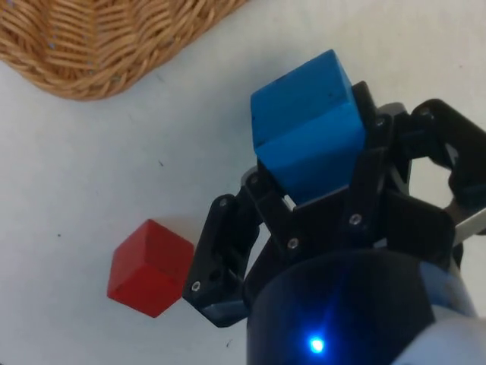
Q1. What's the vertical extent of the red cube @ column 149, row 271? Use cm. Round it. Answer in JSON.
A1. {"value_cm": 5}

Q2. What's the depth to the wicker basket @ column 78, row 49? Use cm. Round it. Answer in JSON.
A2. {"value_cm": 25}

